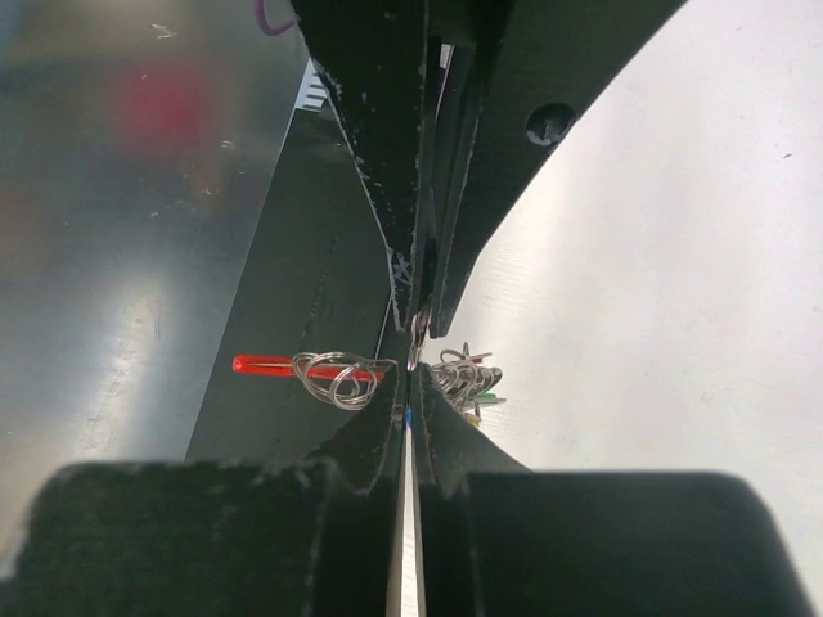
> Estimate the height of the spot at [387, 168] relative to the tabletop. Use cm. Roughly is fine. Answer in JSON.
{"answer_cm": 31}
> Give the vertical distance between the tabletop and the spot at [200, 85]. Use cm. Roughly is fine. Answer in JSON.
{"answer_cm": 0}
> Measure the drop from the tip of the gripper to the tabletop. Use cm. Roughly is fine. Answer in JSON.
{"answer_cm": 26}
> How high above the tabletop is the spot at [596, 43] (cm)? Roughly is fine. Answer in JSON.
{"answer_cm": 34}
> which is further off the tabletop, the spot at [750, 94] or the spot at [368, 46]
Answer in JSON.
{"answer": "spot at [368, 46]"}
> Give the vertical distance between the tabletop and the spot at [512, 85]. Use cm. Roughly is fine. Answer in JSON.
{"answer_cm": 33}
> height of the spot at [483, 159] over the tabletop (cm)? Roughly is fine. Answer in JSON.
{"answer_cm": 32}
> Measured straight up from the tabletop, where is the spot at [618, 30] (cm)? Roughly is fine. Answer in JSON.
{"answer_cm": 34}
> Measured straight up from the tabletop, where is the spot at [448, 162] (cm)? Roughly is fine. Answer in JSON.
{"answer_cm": 31}
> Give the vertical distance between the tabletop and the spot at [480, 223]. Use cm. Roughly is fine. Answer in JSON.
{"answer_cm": 30}
